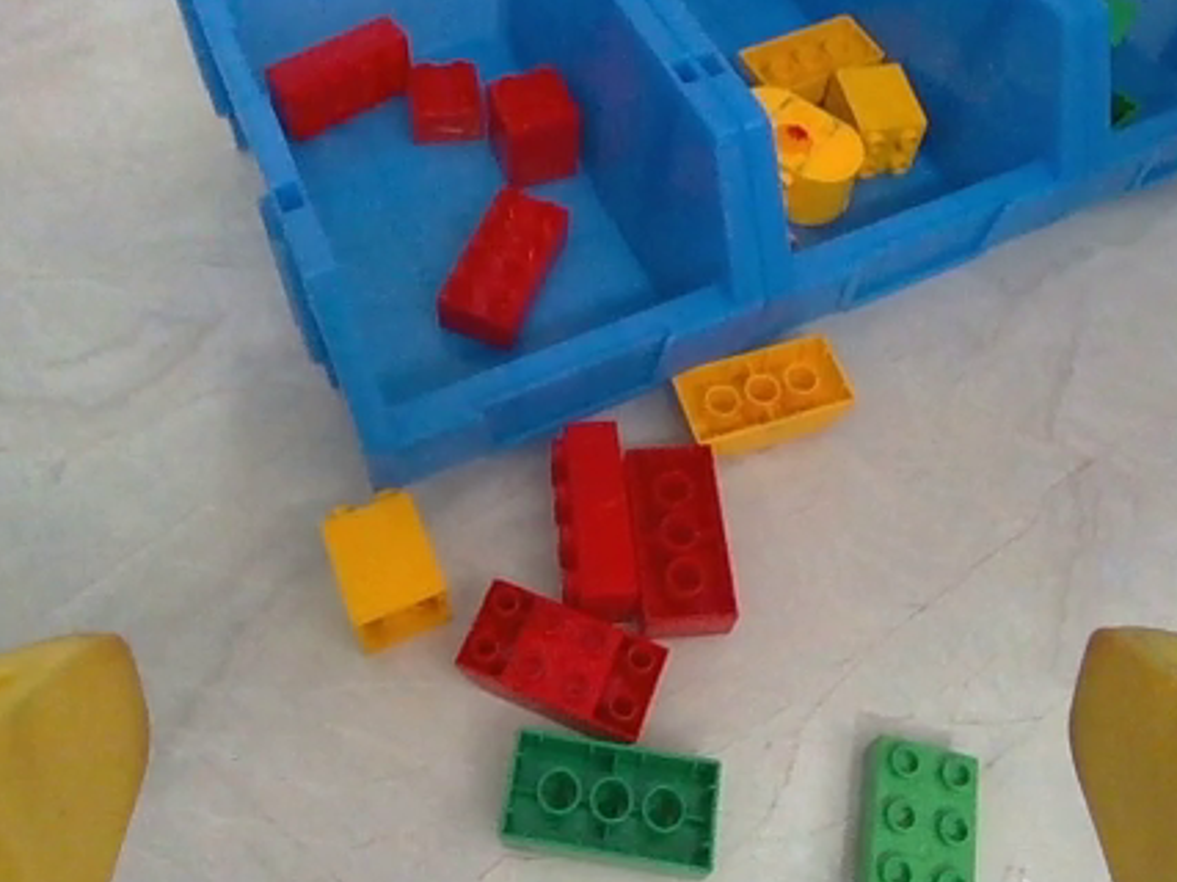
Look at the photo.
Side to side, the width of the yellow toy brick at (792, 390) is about 3.7 cm.
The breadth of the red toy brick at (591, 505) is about 2.6 cm.
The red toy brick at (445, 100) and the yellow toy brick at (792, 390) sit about 20.4 cm from each other.
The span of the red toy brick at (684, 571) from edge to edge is 3.0 cm.
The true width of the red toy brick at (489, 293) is 3.3 cm.
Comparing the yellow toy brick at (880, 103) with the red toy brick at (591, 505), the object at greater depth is the yellow toy brick.
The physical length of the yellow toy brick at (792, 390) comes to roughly 6.5 cm.
